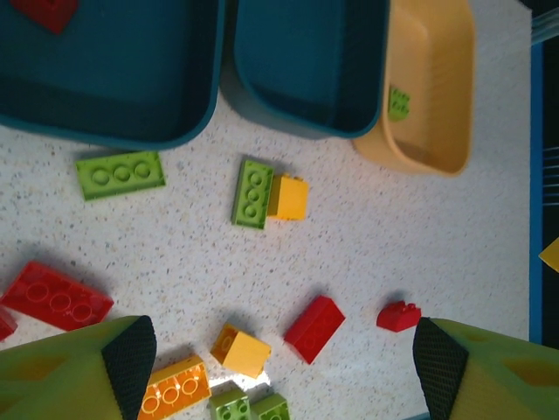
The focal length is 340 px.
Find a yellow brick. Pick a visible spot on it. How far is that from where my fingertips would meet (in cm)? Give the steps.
Where the fingertips would meet: pixel (284, 334), depth ≈ 9.3 cm
Yellow brick: pixel (290, 192), depth ≈ 32.8 cm
Forward = object depth - fingertip depth = 32.8 - 9.3 = 23.5 cm
Right of the fingertips ≈ 0.9 cm
Down from the fingertips ≈ -5.1 cm
Straight-line distance = sqrt(forward^2 + right^2 + down^2) = sqrt(23.5^2 + 0.9^2 + (-5.1)^2) = 24.1 cm
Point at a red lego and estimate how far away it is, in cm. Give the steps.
Location: (44, 293)
Opposite edges: (46, 322), (68, 276)
Span in pixels = sqrt((68 - 46)^2 + (322 - 276)^2) = 51 px
Real span ≈ 3.4 cm
Distance from the camera = focal length * real span / span in pixels = 340 * 3.4 / 51 = 22.7 cm
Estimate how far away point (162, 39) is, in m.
0.299
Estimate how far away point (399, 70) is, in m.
0.453
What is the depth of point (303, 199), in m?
0.336
